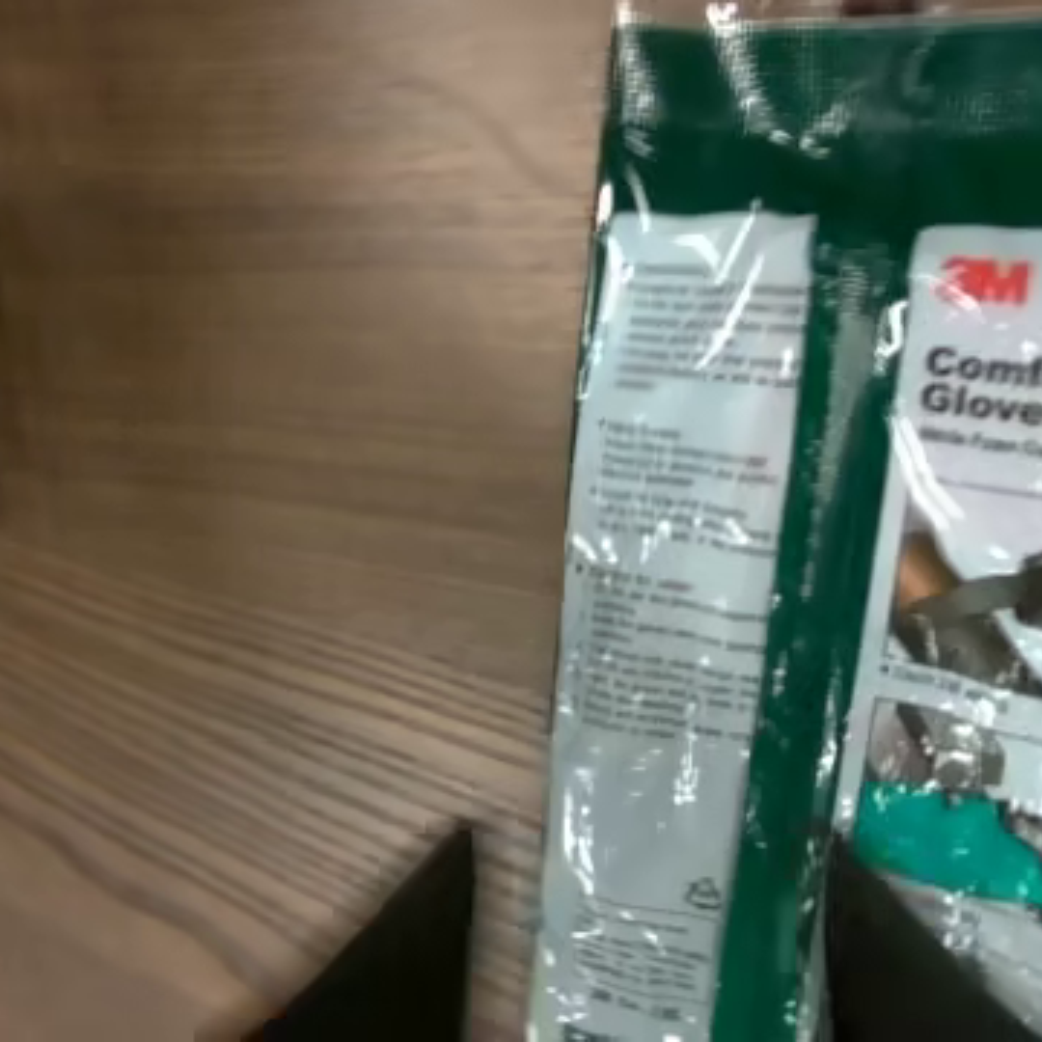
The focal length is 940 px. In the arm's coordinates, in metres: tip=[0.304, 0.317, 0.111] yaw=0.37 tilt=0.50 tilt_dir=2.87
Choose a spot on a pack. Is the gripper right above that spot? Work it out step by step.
Pack: at (947, 496)
Going straight down, the gripper lands at: (872, 614)
Gap right in the image: about 0.015 m
Gap up in the image: about 0.027 m
Image right, in the arm's axes = (cos(yaw), sin(yaw)) = (cos(0.37), sin(0.37)) = (0.932, 0.362)
Image up, in the arm's axes = (-sin(yaw), cos(yaw)) = (-0.362, 0.932)
Move = gap right * image right + gap up * image up = 0.015 * (0.932, 0.362) + 0.027 * (-0.362, 0.932) = (0.004, 0.031) m
Target = tip + move = (0.304, 0.317) + (0.004, 0.031) = (0.308, 0.348) m
Distance to move = sqrt(0.004^2 + 0.031^2) = 0.031 m
Lined up (within 0.02 m)? 0.031 >= 0.02, so no
